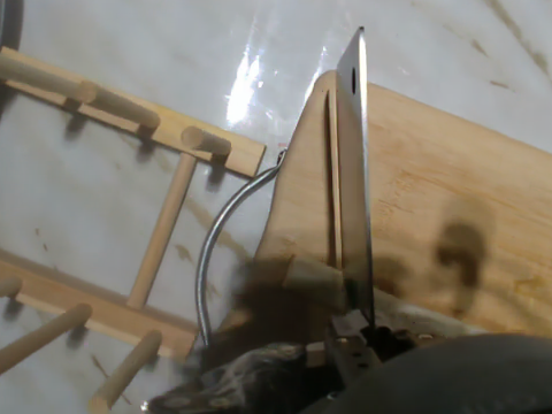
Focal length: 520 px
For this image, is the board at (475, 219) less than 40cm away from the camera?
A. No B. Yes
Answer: B.
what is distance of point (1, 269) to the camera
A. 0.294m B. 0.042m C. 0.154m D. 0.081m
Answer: A.
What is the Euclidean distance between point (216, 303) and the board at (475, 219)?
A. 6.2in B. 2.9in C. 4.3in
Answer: A.
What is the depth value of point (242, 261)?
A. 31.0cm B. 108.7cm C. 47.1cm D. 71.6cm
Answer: A.
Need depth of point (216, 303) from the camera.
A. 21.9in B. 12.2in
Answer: B.
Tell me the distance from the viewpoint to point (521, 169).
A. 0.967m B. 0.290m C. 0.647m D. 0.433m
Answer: B.
